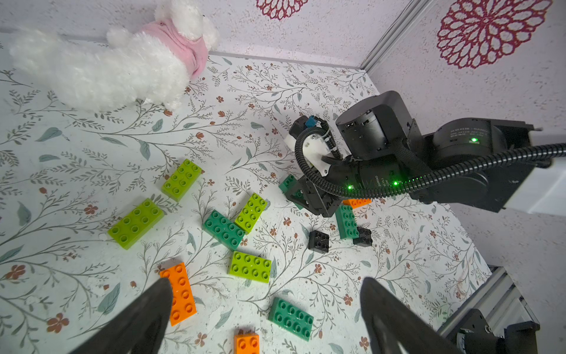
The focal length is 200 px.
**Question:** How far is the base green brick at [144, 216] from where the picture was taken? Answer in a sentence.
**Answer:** The base green brick at [144, 216] sits 28.4 centimetres from the camera.

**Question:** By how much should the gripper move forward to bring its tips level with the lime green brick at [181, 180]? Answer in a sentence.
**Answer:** In the pointing direction, the distance still to close between the jaws and the lime green brick at [181, 180] is 22.5 centimetres.

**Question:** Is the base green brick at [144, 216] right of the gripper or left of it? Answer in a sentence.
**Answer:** To center on the base green brick at [144, 216], the arm must translate left.

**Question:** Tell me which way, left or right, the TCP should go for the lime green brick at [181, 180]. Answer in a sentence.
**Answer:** For alignment with the lime green brick at [181, 180], the direction of travel is left.

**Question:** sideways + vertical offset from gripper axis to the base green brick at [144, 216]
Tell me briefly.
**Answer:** You'd move 17.9 centimetres left and 9.0 centimetres down.

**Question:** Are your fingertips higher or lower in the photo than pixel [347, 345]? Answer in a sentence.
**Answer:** The fingertips are higher in the photo.

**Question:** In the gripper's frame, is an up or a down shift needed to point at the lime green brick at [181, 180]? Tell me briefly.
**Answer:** Shift down.

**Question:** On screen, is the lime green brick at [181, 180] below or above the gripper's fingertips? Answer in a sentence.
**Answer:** In the image, the lime green brick at [181, 180] is above the gripper's fingertips.

